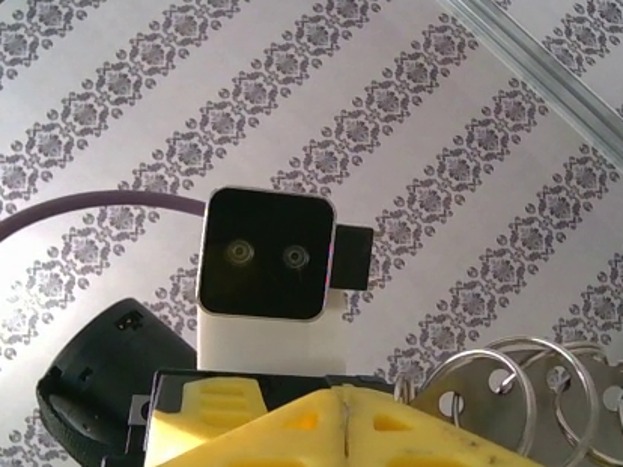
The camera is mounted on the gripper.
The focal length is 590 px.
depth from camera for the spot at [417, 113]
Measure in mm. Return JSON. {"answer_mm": 802}
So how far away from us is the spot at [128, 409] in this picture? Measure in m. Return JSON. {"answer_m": 0.244}
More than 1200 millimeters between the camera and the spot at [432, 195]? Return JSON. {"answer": false}
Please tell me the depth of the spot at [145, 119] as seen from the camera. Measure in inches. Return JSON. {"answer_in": 31.1}
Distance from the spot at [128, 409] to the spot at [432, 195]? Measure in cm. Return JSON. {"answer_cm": 60.8}
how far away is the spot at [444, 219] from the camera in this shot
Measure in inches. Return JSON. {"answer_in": 31.0}
